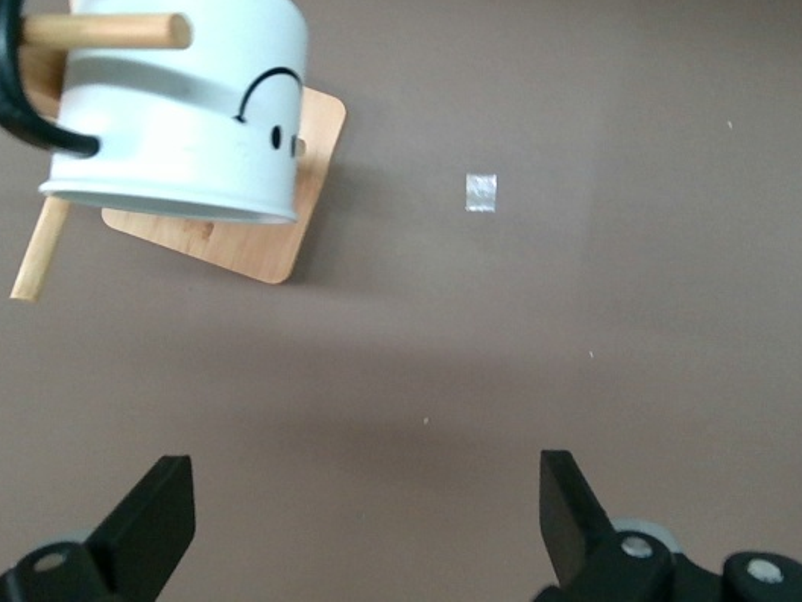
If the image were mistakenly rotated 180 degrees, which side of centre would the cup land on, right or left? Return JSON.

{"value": "right"}

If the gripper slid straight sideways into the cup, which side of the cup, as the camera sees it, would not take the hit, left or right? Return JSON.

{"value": "left"}

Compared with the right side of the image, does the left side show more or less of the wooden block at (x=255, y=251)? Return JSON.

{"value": "more"}

